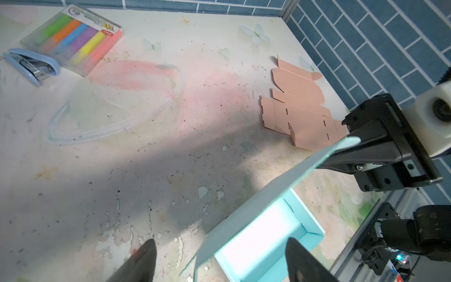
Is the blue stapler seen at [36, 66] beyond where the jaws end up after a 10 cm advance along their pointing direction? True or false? true
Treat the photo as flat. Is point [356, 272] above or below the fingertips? below
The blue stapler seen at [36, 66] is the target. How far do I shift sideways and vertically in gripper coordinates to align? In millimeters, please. 296 mm left and 93 mm up
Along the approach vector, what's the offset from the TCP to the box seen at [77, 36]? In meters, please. approximately 0.312 m
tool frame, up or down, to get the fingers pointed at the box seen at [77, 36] up
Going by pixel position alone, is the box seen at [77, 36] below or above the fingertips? above
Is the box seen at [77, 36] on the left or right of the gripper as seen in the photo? left
